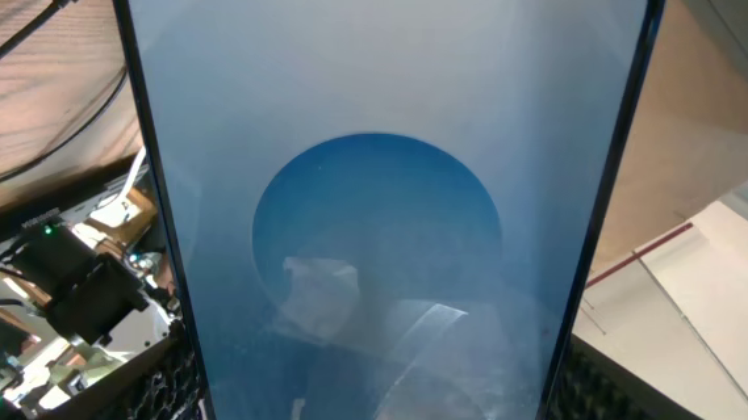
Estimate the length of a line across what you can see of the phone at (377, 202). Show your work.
Actual size ~ 7.8 cm
Endpoints: (159, 202), (606, 202)
Size in the image = 606 - 159 = 447 px
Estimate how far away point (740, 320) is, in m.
2.24
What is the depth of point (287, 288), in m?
0.08
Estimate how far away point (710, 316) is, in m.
2.41
